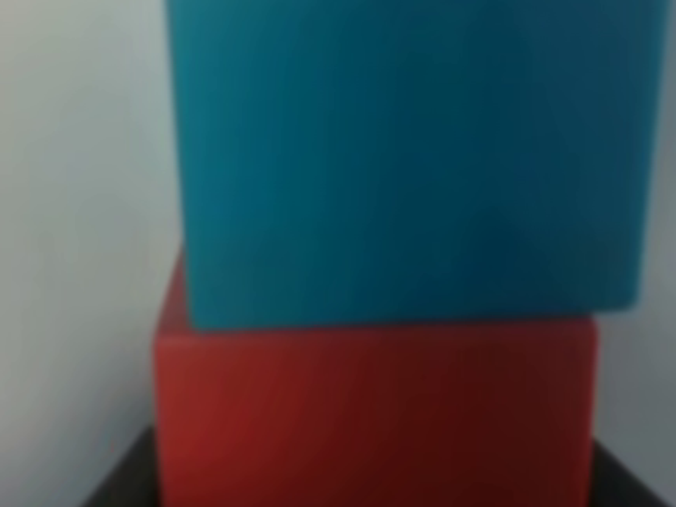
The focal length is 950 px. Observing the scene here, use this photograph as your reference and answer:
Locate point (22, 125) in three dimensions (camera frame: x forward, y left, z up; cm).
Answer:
(10.6, 3.5, 1.4)

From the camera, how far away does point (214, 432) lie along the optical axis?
92 mm

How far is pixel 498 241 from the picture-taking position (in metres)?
0.085

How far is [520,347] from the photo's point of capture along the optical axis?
90 mm

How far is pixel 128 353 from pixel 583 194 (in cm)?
6.1

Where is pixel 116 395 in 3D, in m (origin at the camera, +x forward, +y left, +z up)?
(0.120, 0.028, -0.018)

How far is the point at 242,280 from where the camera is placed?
0.278ft

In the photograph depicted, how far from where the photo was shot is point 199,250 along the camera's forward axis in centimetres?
8.3

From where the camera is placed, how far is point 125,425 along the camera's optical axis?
0.122m

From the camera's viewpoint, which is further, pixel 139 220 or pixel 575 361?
pixel 139 220

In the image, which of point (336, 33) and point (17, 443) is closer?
point (336, 33)

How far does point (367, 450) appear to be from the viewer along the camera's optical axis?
0.307 ft

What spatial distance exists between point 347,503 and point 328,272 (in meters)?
0.026

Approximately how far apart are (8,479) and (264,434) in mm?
30

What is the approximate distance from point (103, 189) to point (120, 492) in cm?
3.4

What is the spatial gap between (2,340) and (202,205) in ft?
0.154

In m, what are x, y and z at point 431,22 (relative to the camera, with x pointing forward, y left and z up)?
(0.077, -0.008, 0.019)

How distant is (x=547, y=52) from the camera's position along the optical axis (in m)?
0.079

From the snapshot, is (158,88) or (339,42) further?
(158,88)

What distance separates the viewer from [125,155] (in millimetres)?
109
